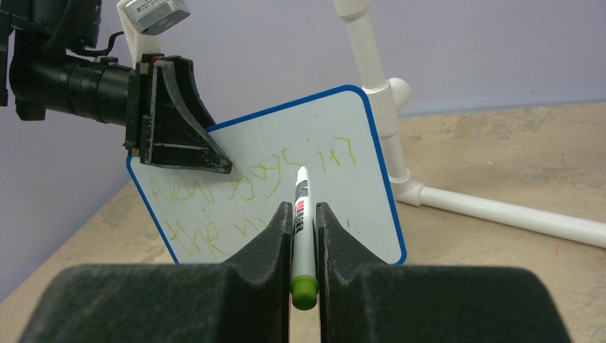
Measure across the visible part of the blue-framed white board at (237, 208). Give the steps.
True size ~ 27.1 cm
Endpoints: (158, 230), (386, 170)
Size in the image = sqrt((386 - 158)**2 + (230 - 170)**2) = 236 px
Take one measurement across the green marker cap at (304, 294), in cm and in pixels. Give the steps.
True size ~ 1.0 cm
Endpoints: (304, 275), (304, 310)
Size in the image = 310 - 275 = 35 px
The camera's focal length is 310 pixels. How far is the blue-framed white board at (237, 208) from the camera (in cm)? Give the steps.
Distance from the camera = focal length * true size / size in the image = 310 * 27.1 / 236 = 35.6 cm
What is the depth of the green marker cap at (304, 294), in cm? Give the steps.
Distance from the camera = focal length * true size / size in the image = 310 * 1.0 / 35 = 8.9 cm
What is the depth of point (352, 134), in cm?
31.2
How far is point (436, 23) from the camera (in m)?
0.527
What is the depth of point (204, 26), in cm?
68.5
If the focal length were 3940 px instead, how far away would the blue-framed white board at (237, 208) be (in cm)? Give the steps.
Distance from the camera = focal length * true size / size in the image = 3940 * 27.1 / 236 = 452.4 cm
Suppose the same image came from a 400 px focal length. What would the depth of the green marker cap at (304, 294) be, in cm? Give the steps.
Distance from the camera = focal length * true size / size in the image = 400 * 1.0 / 35 = 11.4 cm
